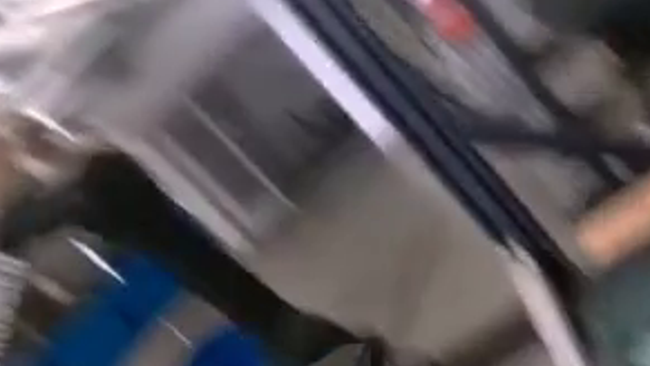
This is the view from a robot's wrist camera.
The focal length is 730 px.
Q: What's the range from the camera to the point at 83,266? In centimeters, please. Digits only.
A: 313.6
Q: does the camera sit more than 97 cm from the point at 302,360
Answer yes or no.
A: No.
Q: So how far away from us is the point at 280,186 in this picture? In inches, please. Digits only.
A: 182.6
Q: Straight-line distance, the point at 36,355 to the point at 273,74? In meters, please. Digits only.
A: 2.366
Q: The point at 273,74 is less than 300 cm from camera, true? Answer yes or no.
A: No.
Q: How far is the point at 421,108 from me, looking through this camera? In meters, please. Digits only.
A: 0.583
